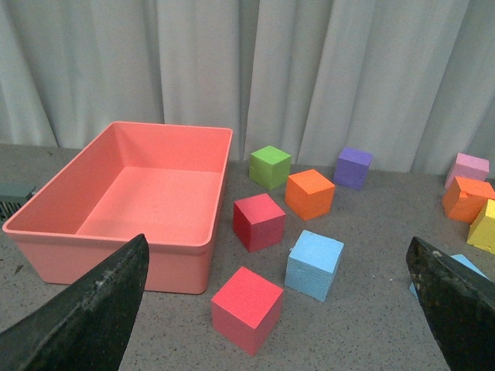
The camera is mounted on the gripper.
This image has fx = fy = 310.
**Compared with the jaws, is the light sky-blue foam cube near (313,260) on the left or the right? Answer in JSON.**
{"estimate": "right"}

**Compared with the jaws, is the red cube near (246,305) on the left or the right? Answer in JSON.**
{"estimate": "left"}

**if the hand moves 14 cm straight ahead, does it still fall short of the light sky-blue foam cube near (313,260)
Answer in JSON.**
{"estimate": true}

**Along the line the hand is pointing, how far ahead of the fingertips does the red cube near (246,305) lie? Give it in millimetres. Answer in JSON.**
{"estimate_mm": 146}

